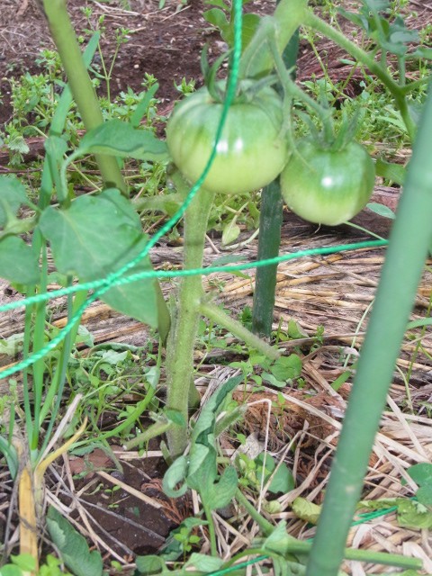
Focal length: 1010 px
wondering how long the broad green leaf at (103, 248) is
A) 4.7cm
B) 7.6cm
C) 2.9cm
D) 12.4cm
B
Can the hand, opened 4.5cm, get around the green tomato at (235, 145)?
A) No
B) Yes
A
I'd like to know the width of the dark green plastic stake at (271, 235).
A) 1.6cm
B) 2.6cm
A
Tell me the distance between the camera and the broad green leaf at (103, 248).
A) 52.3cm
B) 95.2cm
A
